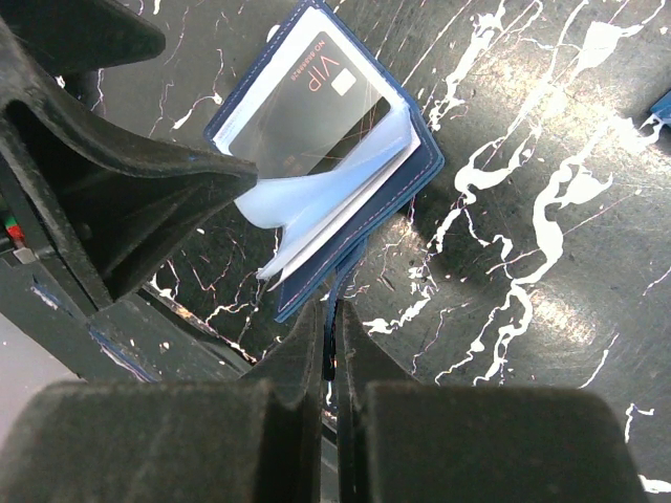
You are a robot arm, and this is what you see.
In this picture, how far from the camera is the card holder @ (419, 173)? Roughly 6.5 inches.
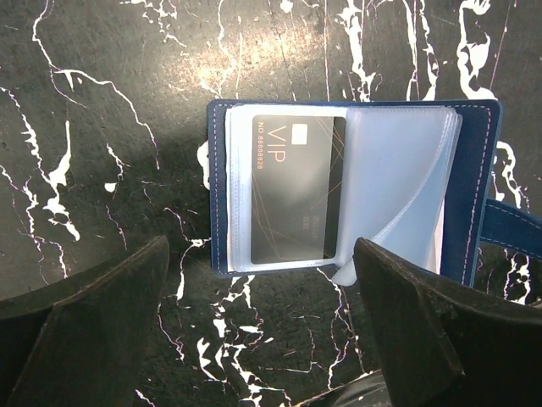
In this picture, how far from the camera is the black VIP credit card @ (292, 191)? Roughly 7.4 inches.
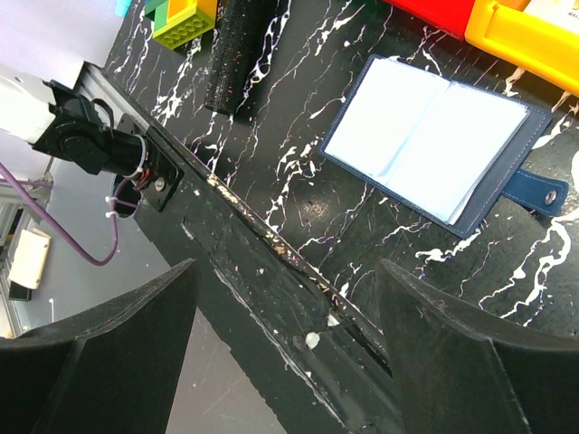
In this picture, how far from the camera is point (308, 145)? Roughly 14.2 inches.
